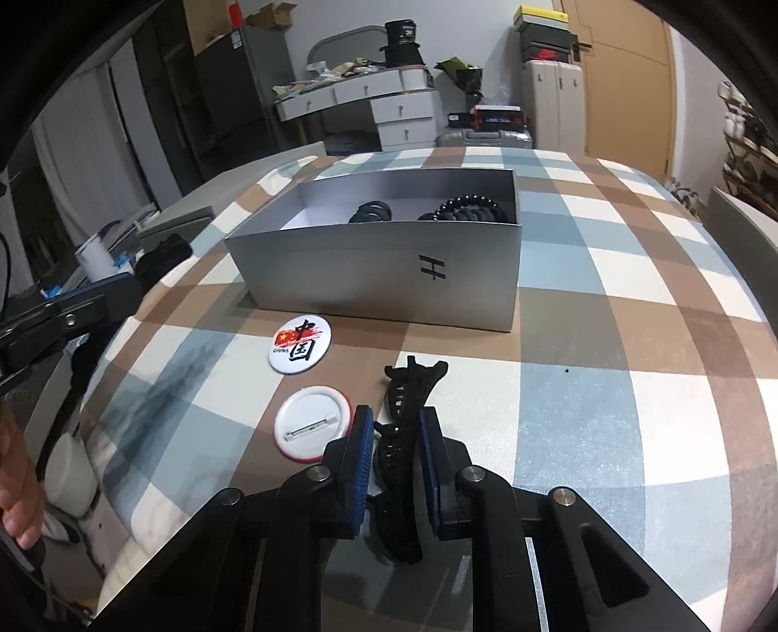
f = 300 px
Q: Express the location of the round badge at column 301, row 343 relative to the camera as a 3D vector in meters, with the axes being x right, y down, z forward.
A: -0.056, 0.003, 0.171
